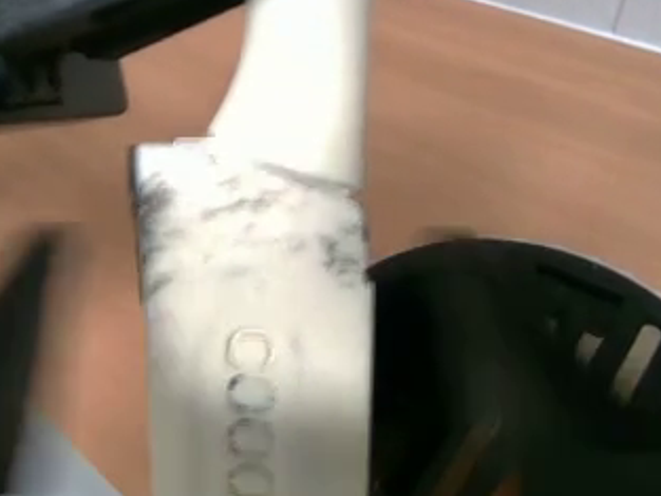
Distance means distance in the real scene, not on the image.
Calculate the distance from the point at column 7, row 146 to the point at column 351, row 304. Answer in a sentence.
The distance of the point at column 7, row 146 from the point at column 351, row 304 is about 635 mm.
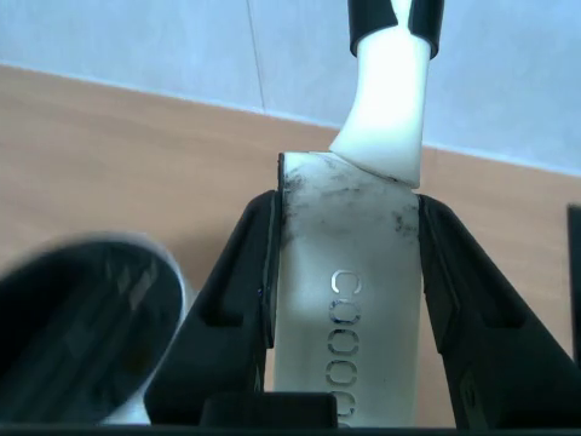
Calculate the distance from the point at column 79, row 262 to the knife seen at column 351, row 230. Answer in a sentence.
The distance of the point at column 79, row 262 from the knife seen at column 351, row 230 is about 226 mm.
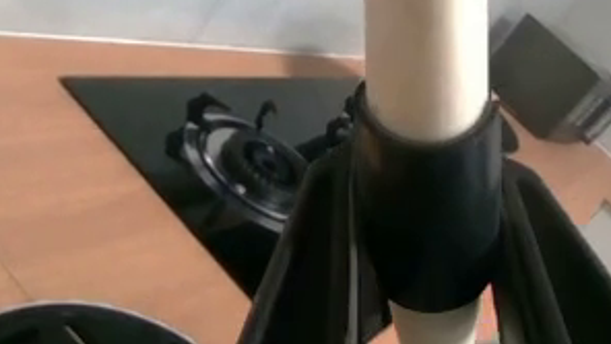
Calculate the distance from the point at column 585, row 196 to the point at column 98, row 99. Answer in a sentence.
The distance of the point at column 585, row 196 from the point at column 98, row 99 is about 989 mm.
